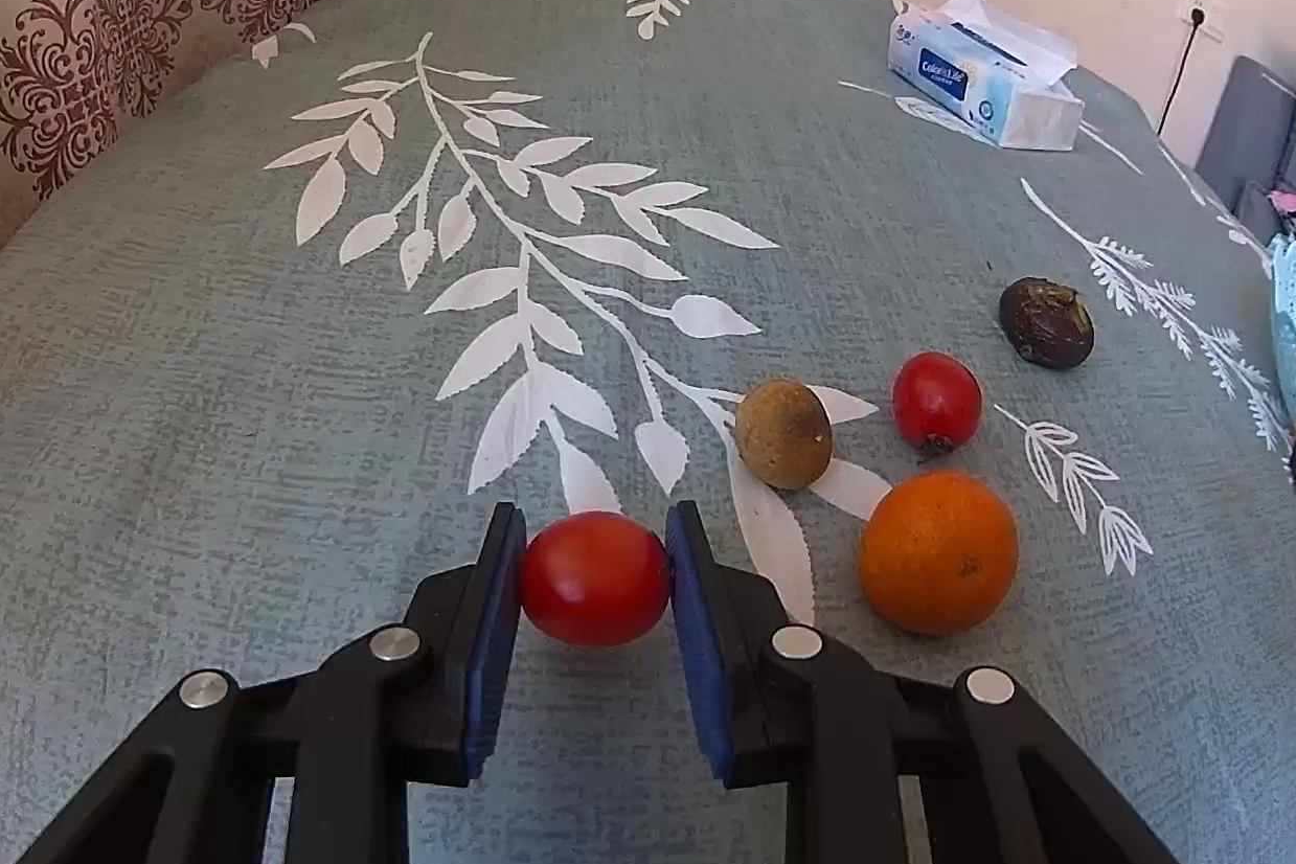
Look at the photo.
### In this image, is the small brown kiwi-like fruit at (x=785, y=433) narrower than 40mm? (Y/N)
Y

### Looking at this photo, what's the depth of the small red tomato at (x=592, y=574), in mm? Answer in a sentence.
Along the camera's viewing axis, the small red tomato at (x=592, y=574) is 101mm out.

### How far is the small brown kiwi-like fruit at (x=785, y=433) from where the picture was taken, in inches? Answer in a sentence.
From the lens, the small brown kiwi-like fruit at (x=785, y=433) is about 5.9in away.

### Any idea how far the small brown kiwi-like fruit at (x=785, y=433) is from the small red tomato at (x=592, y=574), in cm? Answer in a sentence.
The vector from the small brown kiwi-like fruit at (x=785, y=433) to the small red tomato at (x=592, y=574) has a length of 6.9cm.

